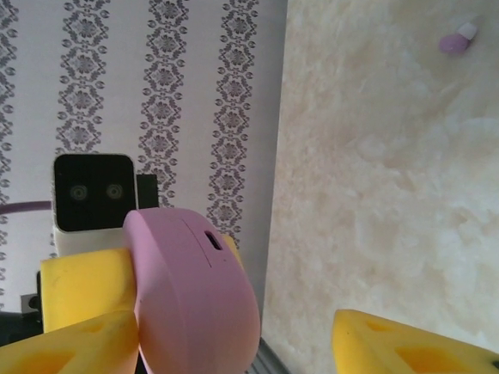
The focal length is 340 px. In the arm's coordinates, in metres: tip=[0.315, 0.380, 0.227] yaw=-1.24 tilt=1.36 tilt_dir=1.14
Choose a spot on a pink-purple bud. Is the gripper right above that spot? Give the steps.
Pink-purple bud: at (455, 41)
Spot straight below the gripper: (236, 326)
Error right in the image ≈ -0.062 m, ignoring height (the point only appears right of the landing spot because of the viewpoint)
Error up in the image ≈ 0.198 m
Image right, in the arm's axes = (cos(yaw), sin(yaw)) = (cos(-1.24), sin(-1.24)) = (0.325, -0.946)
Image up, in the arm's axes = (-sin(yaw), cos(yaw)) = (0.946, 0.325)
Move = error right × image right + error up × image up = -0.062 × (0.325, -0.946) + 0.198 × (0.946, 0.325) = (0.167, 0.123) m
New position = tip + move = (0.315, 0.380) + (0.167, 0.123) = (0.482, 0.503) m
Length of the move = √(0.167² + 0.123²) = 0.207 m
Lined up (within 0.02 m)? 0.207 ≥ 0.02, so no
